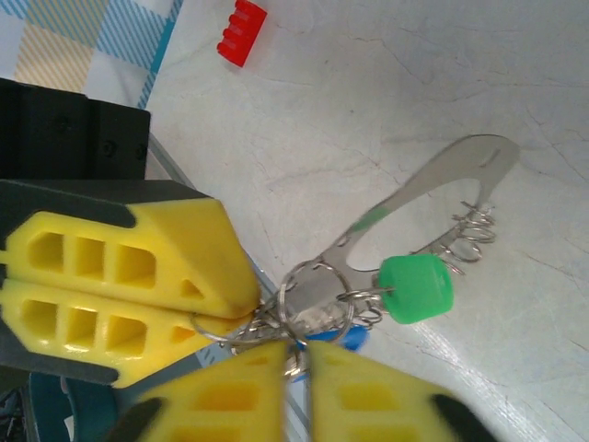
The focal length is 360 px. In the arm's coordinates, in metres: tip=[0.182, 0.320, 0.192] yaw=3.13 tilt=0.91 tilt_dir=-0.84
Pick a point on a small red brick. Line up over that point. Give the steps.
Small red brick: at (241, 32)
Spot straight below the gripper: (484, 310)
Offset right in the image ≈ -0.209 m
Offset up in the image ≈ 0.288 m
Image right, in the arm's axes = (cos(yaw), sin(yaw)) = (cos(3.13), sin(3.13)) = (-1.000, 0.012)
Image up, in the arm's axes = (-sin(yaw), cos(yaw)) = (-0.012, -1.000)
Move = offset right · image right + offset up · image up = -0.209 · (-1.000, 0.012) + 0.288 · (-0.012, -1.000) = (0.206, -0.291) m
New position = tip + move = (0.182, 0.320) + (0.206, -0.291) = (0.388, 0.029) m
Distance to move = √(0.206² + (-0.291)²) = 0.357 m
Already lined up (within 0.02 m)? 0.357 ≥ 0.02, so no
